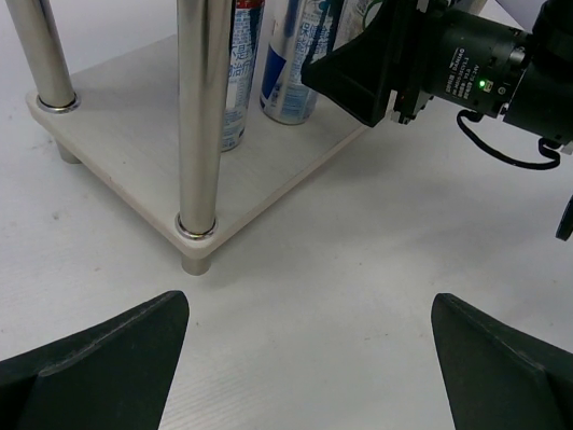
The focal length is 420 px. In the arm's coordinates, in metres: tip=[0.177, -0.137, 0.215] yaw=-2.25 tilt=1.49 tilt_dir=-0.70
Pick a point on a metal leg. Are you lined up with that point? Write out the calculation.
Metal leg: at (60, 94)
Where the gripper would land if it went straight down: (245, 422)
Gap right in the picture ≈ -0.166 m
Gap up in the picture ≈ 0.191 m
Picture right, in the arm's axes = (cos(yaw), sin(yaw)) = (cos(-2.25), sin(-2.25)) = (-0.628, -0.778)
Picture up, in the arm's axes = (-sin(yaw), cos(yaw)) = (0.778, -0.628)
Move = gap right × picture right + gap up × picture up = -0.166 × (-0.628, -0.778) + 0.191 × (0.778, -0.628) = (0.253, 0.009) m
New position = tip + move = (0.177, -0.137) + (0.253, 0.009) = (0.430, -0.128) m
Distance to move = √(0.253² + 0.009²) = 0.253 m
Lined up (within 0.02 m)? 0.253 ≥ 0.02, so no
